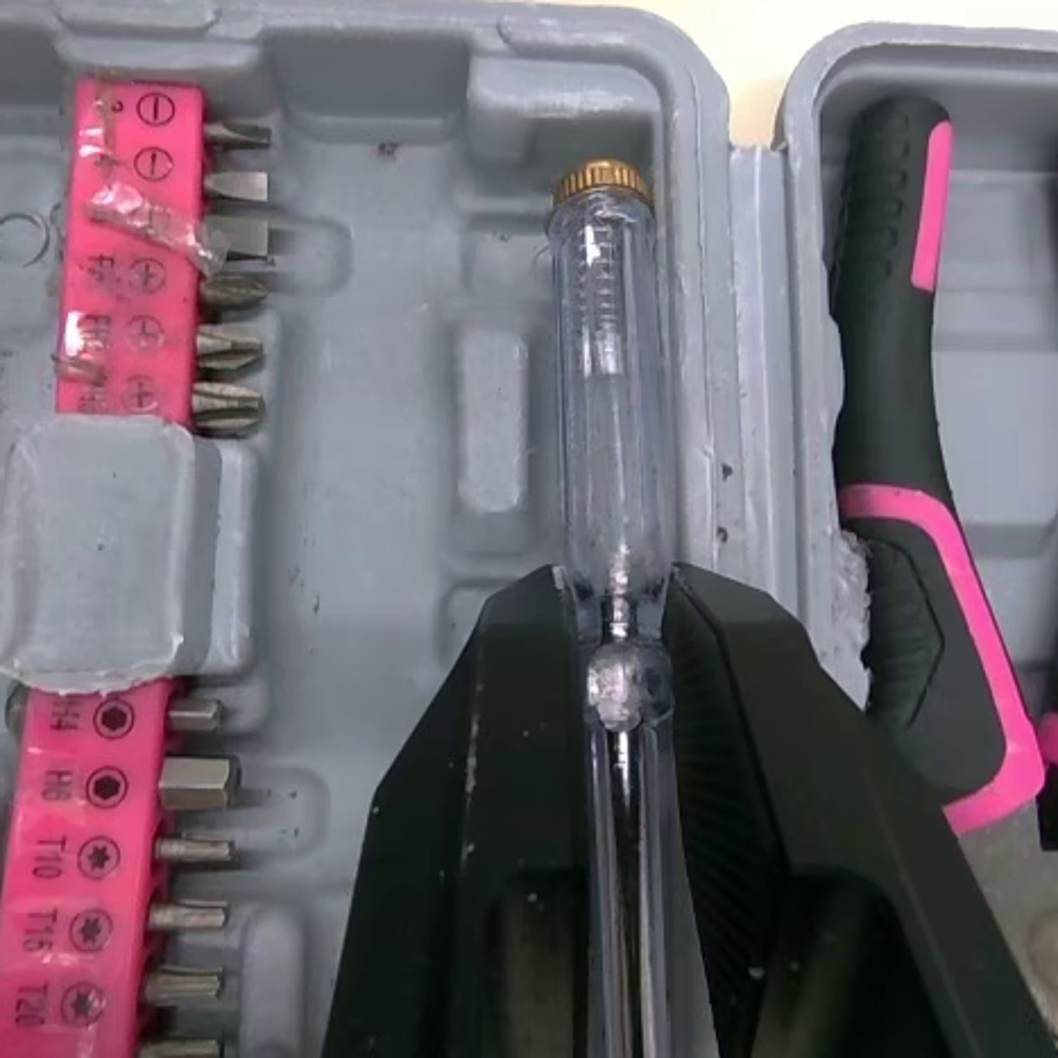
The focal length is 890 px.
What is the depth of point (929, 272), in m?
0.116
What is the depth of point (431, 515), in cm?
12.0
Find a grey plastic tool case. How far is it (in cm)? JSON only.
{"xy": [429, 118], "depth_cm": 12.5}
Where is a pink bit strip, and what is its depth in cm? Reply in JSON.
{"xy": [1018, 775], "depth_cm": 10.5}
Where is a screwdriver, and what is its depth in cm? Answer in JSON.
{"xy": [943, 678], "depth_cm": 10.7}
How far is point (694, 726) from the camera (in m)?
0.084
